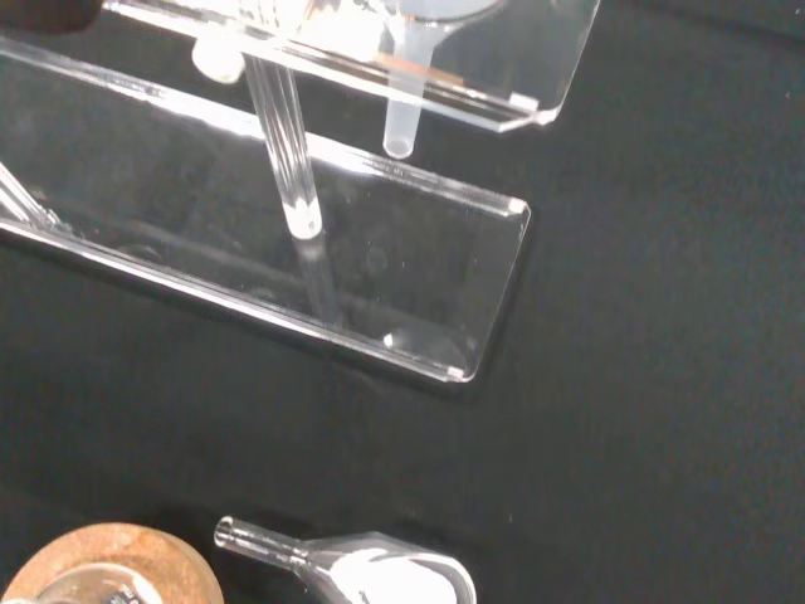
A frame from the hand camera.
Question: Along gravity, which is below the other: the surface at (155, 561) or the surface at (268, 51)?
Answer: surface at (155, 561)

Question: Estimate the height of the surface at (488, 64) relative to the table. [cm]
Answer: 18.3

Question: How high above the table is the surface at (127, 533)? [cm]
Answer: 2.6

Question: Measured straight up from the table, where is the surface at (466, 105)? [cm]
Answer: 18.0

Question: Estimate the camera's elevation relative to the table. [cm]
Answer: 32.9

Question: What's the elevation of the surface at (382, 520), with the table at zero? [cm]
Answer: 0.0

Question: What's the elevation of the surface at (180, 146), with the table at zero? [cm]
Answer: 0.0

